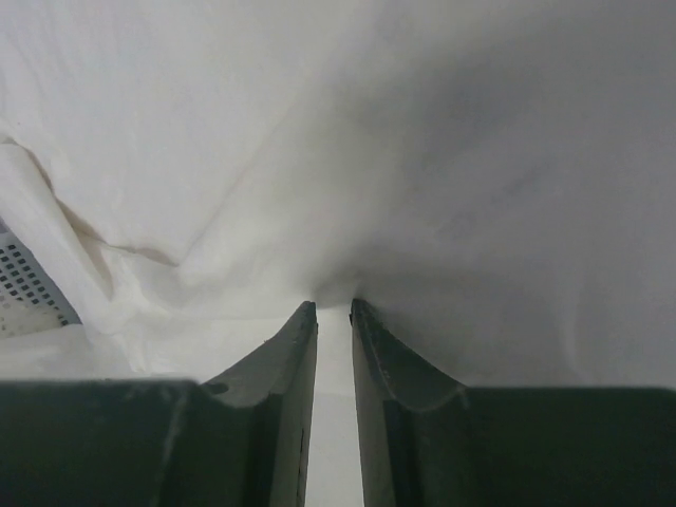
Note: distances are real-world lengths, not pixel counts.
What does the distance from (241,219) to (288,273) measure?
0.031 metres

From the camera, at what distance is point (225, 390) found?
7.0 centimetres

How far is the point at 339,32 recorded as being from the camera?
10.2cm

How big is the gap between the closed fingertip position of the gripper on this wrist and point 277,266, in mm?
36

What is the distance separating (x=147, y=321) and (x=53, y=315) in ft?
1.012

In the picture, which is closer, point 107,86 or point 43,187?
point 107,86

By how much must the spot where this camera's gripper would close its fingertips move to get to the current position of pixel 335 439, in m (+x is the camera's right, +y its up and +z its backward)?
(-0.001, -0.081, -0.075)

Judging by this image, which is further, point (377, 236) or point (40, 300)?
point (40, 300)

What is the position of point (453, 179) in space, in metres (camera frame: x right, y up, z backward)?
(0.028, 0.020, -0.102)

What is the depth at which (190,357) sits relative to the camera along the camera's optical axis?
0.969ft

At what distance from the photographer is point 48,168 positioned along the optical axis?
0.312m

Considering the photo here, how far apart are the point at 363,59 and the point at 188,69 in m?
0.078

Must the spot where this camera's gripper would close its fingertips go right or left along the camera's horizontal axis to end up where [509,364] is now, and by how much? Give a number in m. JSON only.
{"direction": "right", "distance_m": 0.051}

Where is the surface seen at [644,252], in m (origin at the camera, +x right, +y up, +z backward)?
(0.062, 0.001, -0.082)

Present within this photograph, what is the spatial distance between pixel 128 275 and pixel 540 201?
0.287 metres

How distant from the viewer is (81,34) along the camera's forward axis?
7.21 inches

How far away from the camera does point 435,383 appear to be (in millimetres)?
75

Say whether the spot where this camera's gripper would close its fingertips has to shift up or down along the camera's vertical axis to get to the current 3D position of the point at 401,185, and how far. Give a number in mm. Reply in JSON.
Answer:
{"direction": "up", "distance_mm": 38}

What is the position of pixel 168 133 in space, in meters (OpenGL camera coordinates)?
(-0.074, 0.054, -0.177)

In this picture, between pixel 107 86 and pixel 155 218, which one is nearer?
pixel 107 86

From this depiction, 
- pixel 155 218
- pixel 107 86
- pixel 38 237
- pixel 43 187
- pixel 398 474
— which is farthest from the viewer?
pixel 38 237

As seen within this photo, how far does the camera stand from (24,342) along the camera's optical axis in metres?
0.464

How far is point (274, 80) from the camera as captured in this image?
0.405 ft

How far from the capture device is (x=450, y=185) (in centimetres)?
10.3

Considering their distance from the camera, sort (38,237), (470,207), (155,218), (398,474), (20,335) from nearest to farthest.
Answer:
1. (398,474)
2. (470,207)
3. (155,218)
4. (38,237)
5. (20,335)

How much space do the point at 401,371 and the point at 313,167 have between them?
0.240ft

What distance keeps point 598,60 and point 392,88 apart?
0.044 m
